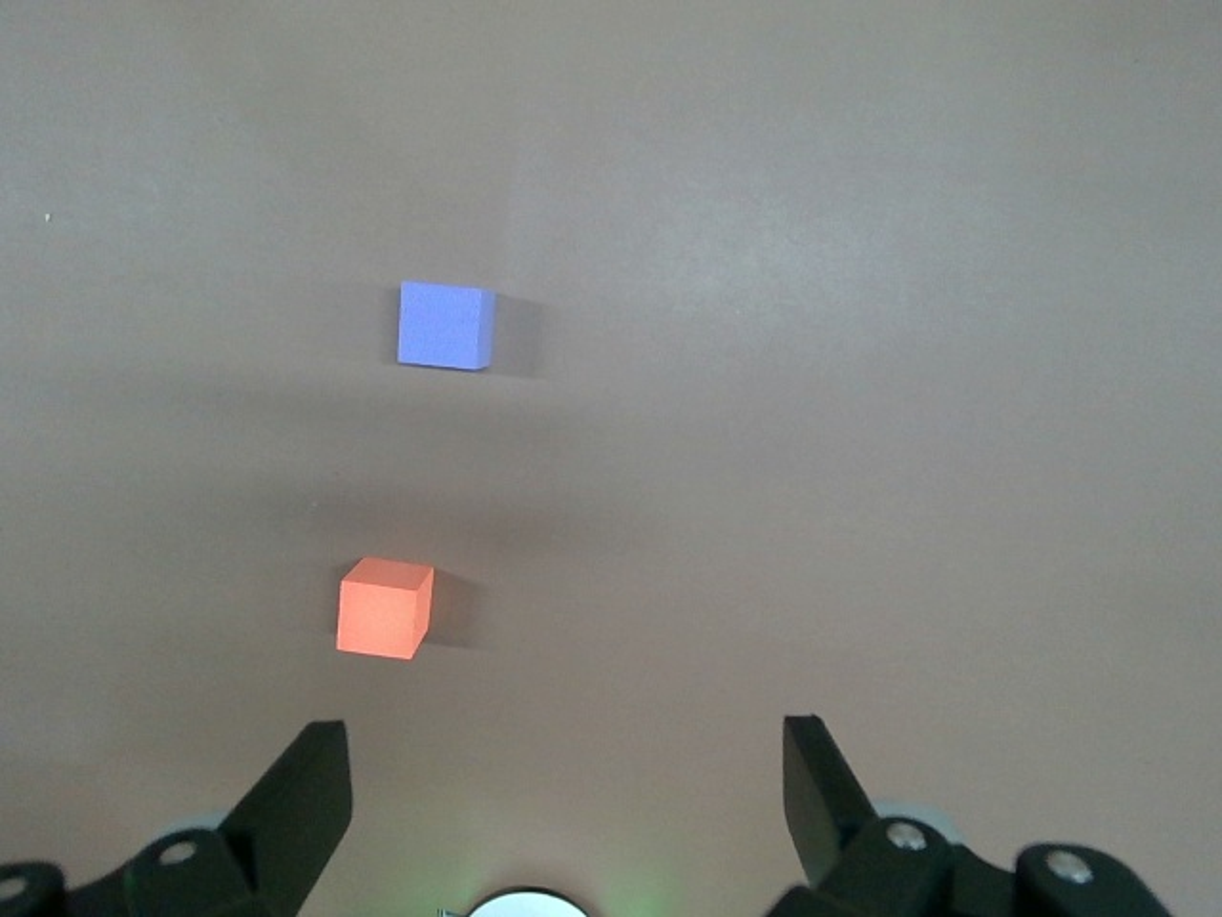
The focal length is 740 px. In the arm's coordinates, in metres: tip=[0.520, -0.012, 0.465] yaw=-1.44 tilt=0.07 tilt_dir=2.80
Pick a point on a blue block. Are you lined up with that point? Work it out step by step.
Blue block: pixel (443, 319)
Going straight down, the gripper lands at: (615, 432)
Offset right in the picture ≈ -0.126 m
Offset up in the picture ≈ 0.095 m
Picture right, in the arm's axes = (cos(yaw), sin(yaw)) = (cos(-1.44), sin(-1.44)) = (0.130, -0.991)
Picture up, in the arm's axes = (-sin(yaw), cos(yaw)) = (0.991, 0.130)
Move = offset right × picture right + offset up × picture up = -0.126 × (0.130, -0.991) + 0.095 × (0.991, 0.130) = (0.078, 0.137) m
New position = tip + move = (0.520, -0.012) + (0.078, 0.137) = (0.598, 0.125) m
Length of the move = √(0.078² + 0.137²) = 0.158 m
Lined up (within 0.02 m)? 0.158 ≥ 0.02, so no
